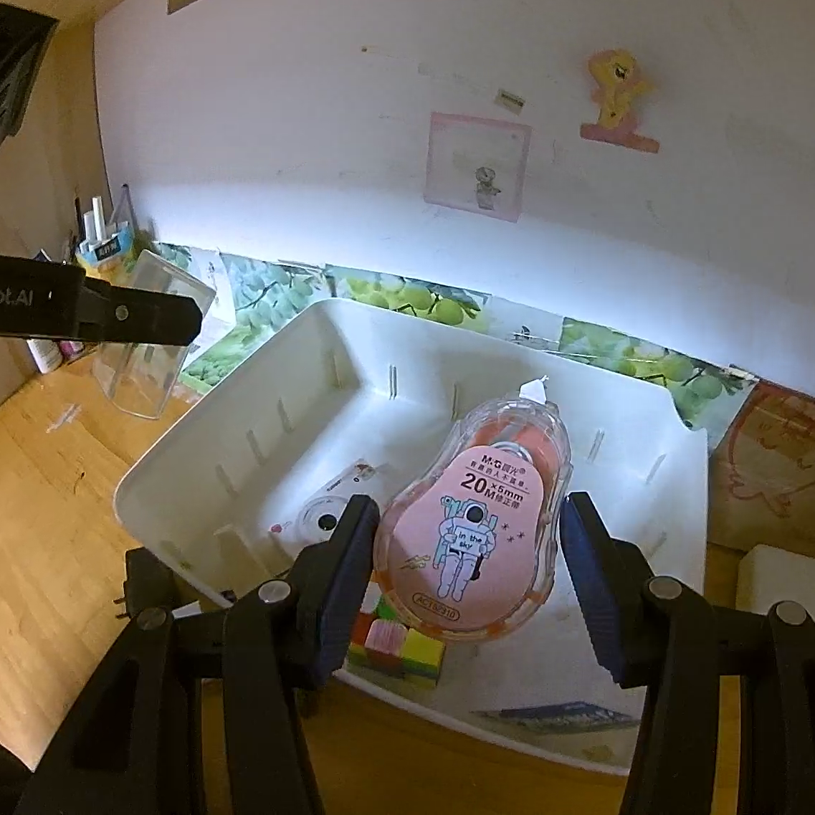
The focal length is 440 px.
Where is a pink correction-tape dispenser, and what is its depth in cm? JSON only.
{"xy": [466, 545], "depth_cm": 10.7}
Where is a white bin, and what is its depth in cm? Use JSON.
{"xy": [355, 383], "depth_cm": 39.4}
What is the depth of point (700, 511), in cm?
21.6
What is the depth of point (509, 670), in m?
0.223
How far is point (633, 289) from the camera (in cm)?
29.1
